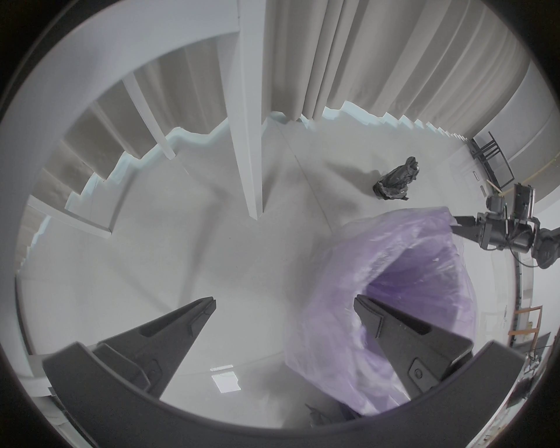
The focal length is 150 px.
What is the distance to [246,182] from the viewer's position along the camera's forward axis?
0.759 feet

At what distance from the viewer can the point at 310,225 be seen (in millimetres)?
397

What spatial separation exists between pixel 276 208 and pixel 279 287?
0.199 m

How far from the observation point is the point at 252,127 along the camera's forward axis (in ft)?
0.448

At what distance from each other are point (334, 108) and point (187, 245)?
748 millimetres

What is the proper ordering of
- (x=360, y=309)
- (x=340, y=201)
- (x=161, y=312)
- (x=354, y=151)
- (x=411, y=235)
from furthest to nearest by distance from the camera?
(x=354, y=151) > (x=340, y=201) > (x=161, y=312) > (x=411, y=235) > (x=360, y=309)

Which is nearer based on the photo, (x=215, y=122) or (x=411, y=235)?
(x=411, y=235)

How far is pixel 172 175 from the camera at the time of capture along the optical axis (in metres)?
0.401

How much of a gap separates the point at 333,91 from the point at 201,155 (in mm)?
563

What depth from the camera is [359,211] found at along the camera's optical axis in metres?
0.427

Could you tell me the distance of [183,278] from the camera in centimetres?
31.9

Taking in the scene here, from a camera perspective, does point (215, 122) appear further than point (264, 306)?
Yes

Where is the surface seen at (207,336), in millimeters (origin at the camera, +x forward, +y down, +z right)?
(282, 263, -169)

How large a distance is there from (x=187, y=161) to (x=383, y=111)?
868 millimetres

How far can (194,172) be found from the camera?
0.410 metres

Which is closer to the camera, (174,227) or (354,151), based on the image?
(174,227)

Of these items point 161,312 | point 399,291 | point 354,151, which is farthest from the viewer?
point 354,151

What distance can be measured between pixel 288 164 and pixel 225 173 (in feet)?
0.635

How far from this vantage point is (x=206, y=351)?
269 mm

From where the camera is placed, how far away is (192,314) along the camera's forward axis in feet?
0.227

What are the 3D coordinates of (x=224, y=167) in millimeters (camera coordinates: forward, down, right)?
(426, -175, -168)

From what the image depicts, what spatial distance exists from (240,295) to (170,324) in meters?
0.301

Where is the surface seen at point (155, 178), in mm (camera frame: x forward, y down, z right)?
(391, -149, -403)
